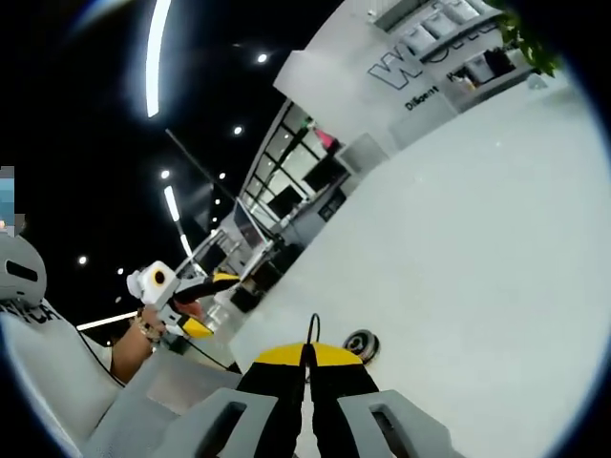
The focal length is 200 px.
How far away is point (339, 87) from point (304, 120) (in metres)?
1.355

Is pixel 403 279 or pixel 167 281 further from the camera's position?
pixel 167 281

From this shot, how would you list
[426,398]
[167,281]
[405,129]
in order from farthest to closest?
[405,129], [167,281], [426,398]

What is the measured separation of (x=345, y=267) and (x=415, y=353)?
27.5 centimetres

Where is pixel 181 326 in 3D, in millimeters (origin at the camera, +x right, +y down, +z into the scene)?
(-192, 126, 246)

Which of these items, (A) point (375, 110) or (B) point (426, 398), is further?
(A) point (375, 110)

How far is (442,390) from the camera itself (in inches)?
3.89

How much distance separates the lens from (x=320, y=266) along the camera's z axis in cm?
53.0

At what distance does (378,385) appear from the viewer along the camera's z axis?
0.490ft

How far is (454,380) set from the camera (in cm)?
9.7

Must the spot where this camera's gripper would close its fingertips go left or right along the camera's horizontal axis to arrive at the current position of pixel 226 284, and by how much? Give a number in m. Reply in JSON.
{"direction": "left", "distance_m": 0.148}

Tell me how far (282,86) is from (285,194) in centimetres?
163.0

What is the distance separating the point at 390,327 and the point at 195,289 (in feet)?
1.034

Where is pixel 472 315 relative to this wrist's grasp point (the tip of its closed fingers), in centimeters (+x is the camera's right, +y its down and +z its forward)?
(14.4, 0.2, 0.3)

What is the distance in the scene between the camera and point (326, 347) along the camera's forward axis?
9.0 centimetres

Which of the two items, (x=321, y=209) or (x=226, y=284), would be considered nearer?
(x=226, y=284)

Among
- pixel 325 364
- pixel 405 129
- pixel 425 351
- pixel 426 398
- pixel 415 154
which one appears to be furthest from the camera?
pixel 405 129

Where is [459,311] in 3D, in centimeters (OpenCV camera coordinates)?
(14.3, 6.4, 14.3)

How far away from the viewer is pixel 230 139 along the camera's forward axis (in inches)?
125.39

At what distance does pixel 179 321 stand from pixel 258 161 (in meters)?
4.544

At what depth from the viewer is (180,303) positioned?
305 millimetres

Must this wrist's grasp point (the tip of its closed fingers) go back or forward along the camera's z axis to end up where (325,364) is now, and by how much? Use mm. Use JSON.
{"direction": "back", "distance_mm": 50}

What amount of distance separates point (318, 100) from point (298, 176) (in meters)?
2.058

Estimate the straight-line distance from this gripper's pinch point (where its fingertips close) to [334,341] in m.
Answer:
0.152

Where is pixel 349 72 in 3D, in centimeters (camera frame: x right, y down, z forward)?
(50.0, -204.5, 171.8)

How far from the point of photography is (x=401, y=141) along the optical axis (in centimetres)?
104.3

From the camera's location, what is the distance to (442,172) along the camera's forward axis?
1.252 ft
